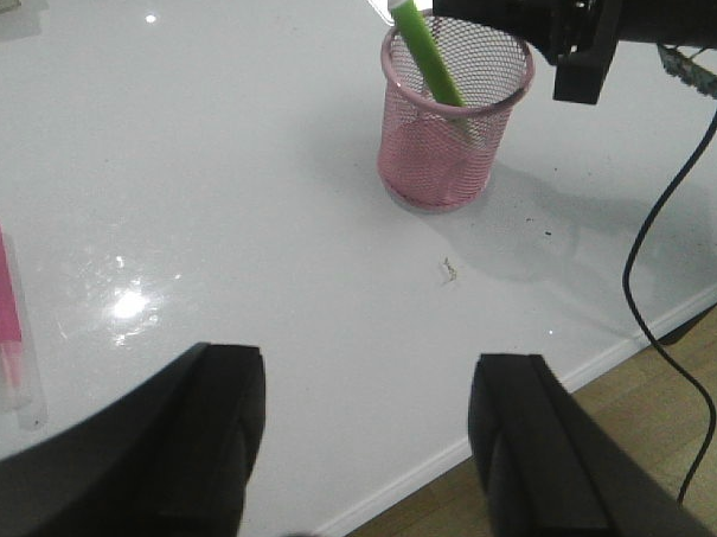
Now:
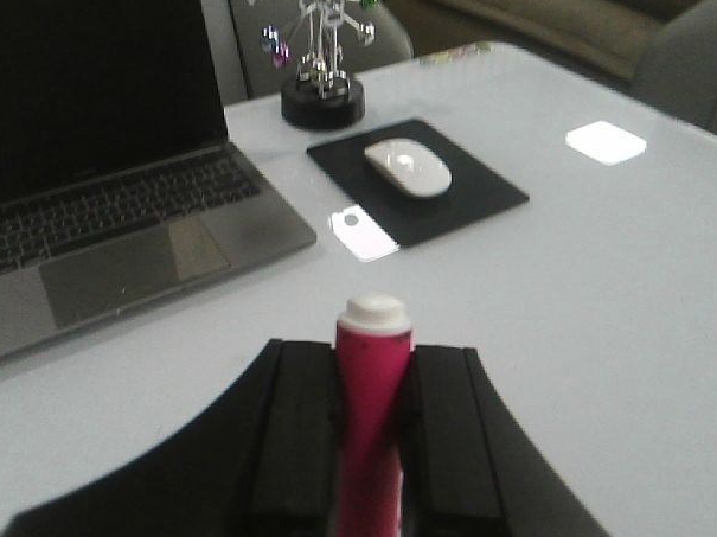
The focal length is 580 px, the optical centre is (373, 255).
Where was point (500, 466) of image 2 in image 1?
on the gripper
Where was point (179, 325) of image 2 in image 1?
out of view
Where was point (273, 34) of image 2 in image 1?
out of view
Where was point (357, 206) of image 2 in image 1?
out of view
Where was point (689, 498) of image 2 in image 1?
[680, 86]
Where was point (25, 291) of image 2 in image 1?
out of view
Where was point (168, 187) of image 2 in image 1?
out of view
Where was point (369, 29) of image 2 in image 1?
out of view
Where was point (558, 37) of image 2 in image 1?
out of view
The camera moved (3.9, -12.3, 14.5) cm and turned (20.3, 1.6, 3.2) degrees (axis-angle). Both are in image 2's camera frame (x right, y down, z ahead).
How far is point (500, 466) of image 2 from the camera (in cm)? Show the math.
Match in image 1: it moves with the camera, so can't triangulate
Depth: about 8.2 cm
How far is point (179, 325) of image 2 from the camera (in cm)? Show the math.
Match in image 1: out of view, so can't triangulate
Depth: about 45.6 cm
